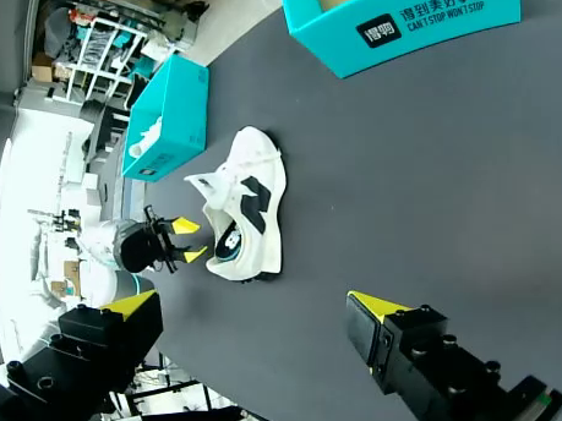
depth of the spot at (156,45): 8.6 feet
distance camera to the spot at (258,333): 1.6 feet
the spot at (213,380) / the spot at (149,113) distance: 3.2 feet
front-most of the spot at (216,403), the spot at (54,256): the spot at (216,403)
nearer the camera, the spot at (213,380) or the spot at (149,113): the spot at (213,380)
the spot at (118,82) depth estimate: 11.0 feet
